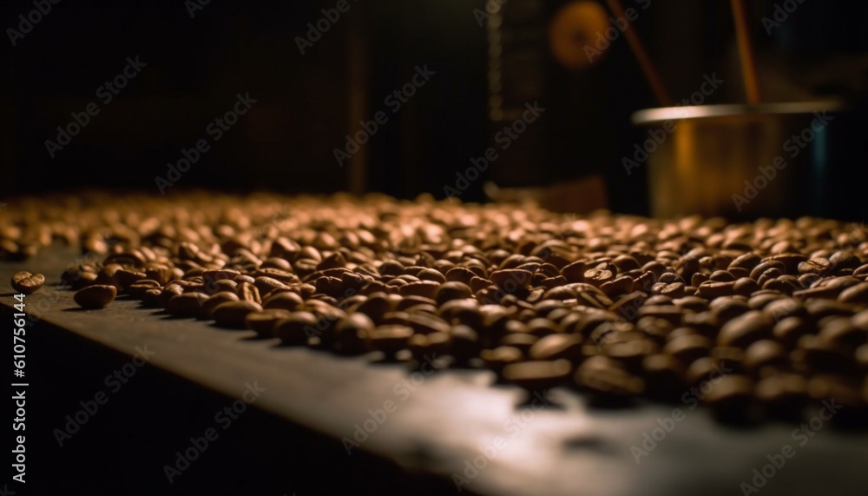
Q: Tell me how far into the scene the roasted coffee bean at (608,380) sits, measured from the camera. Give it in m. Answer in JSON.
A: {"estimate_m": 0.175}
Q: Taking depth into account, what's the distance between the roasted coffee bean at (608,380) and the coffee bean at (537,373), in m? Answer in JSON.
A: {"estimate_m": 0.011}
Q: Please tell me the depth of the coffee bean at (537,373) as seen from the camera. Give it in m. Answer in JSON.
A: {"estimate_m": 0.178}
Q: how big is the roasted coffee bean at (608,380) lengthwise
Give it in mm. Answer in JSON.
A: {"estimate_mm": 11}
